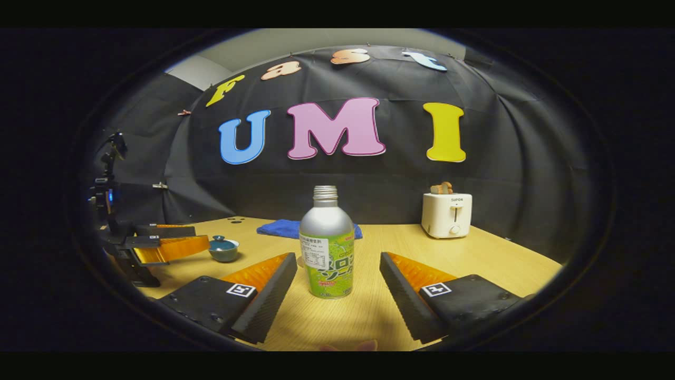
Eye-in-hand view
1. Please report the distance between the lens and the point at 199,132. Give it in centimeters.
The distance from the camera to the point at 199,132 is 72.5 cm.
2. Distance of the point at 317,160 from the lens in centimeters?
The point at 317,160 is at a depth of 63.2 cm.
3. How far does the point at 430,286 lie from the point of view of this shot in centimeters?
Looking through the camera, the point at 430,286 is about 7.6 cm away.
